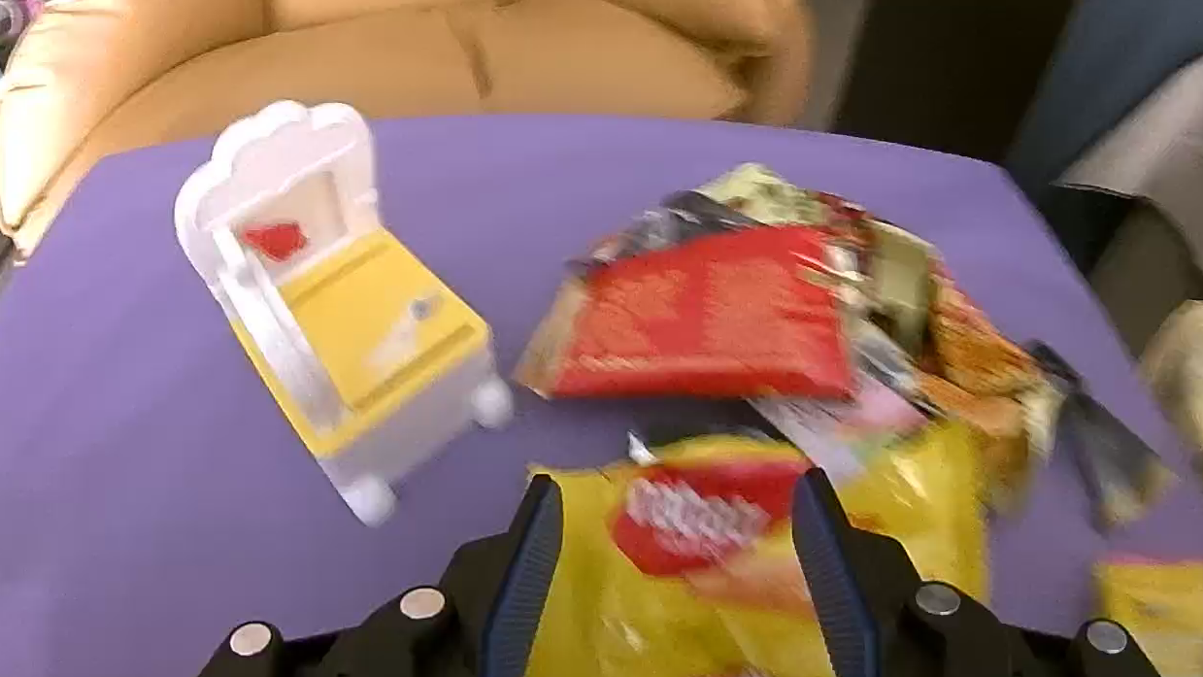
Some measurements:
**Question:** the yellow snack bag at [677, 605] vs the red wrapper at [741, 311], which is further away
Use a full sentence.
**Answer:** Given the yellow snack bag at [677, 605] and the red wrapper at [741, 311], the farther one from the lens is the red wrapper.

